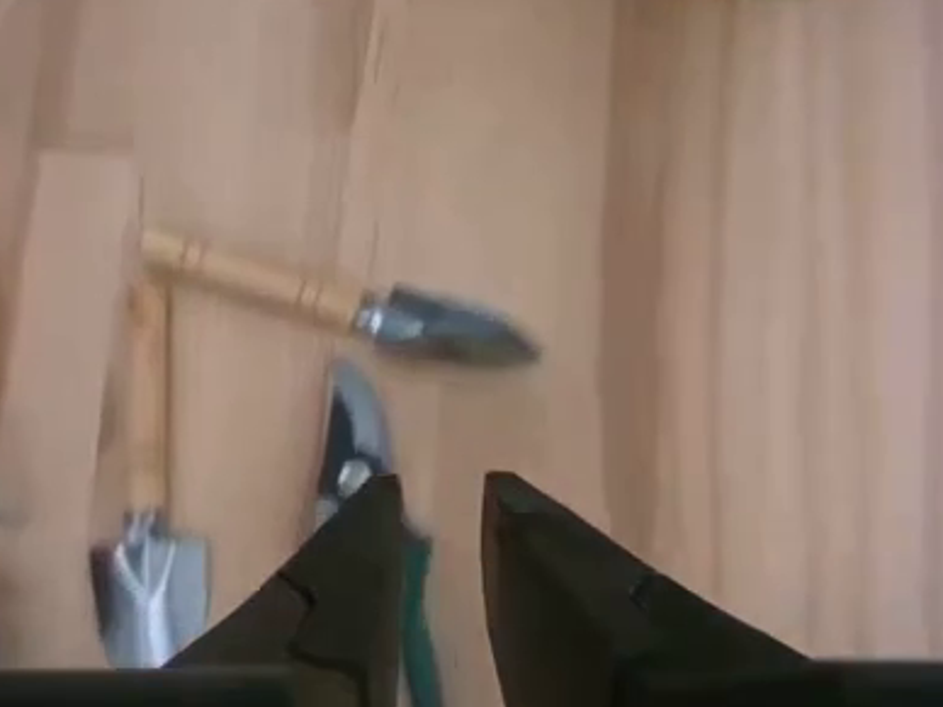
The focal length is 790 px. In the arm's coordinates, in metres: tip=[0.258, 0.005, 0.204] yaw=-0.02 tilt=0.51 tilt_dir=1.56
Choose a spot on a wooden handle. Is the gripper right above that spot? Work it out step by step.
Wooden handle: at (314, 297)
Where the gripper would land: (397, 497)
Gap right in the picture ≈ -0.035 m
Gap up in the picture ≈ 0.080 m
Picture right, in the arm's axes = (cos(yaw), sin(yaw)) = (cos(-0.02), sin(-0.02)) = (1.000, -0.020)
Picture up, in the arm's axes = (-sin(yaw), cos(yaw)) = (0.020, 1.000)
Move = gap right * picture right + gap up * picture up = -0.035 * (1.000, -0.020) + 0.080 * (0.020, 1.000) = (-0.033, 0.081) m
Target = tip + move = (0.258, 0.005) + (-0.033, 0.081) = (0.225, 0.086) m
Distance to move = sqrt((-0.033)^2 + 0.081^2) = 0.087 m
Lined up (within 0.02 m)? 0.087 >= 0.02, so no
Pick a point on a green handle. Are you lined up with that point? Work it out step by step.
Green handle: at (421, 674)
Where the gripper would land: (397, 497)
Gap right in the picture ≈ 0.009 m
Gap up in the picture ≈ -0.069 m
Picture right, in the arm's axes = (cos(yaw), sin(yaw)) = (cos(-0.02), sin(-0.02)) = (1.000, -0.020)
Picture up, in the arm's axes = (-sin(yaw), cos(yaw)) = (0.020, 1.000)
Move = gap right * picture right + gap up * picture up = 0.009 * (1.000, -0.020) + (-0.069) * (0.020, 1.000) = (0.008, -0.069) m
Target = tip + move = (0.258, 0.005) + (0.008, -0.069) = (0.266, -0.064) m
Distance to move = sqrt(0.008^2 + (-0.069)^2) = 0.069 m
Lined up (within 0.02 m)? 0.069 >= 0.02, so no
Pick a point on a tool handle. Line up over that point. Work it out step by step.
Tool handle: at (147, 295)
Where the gripper would land: (397, 497)
Gap right in the picture ≈ -0.104 m
Gap up in the picture ≈ 0.081 m
Picture right, in the arm's axes = (cos(yaw), sin(yaw)) = (cos(-0.02), sin(-0.02)) = (1.000, -0.020)
Picture up, in the arm's axes = (-sin(yaw), cos(yaw)) = (0.020, 1.000)
Move = gap right * picture right + gap up * picture up = -0.104 * (1.000, -0.020) + 0.081 * (0.020, 1.000) = (-0.102, 0.083) m
Target = tip + move = (0.258, 0.005) + (-0.102, 0.083) = (0.156, 0.088) m
Distance to move = sqrt((-0.102)^2 + 0.083^2) = 0.132 m
Already lined up (within 0.02 m)? 0.132 >= 0.02, so no
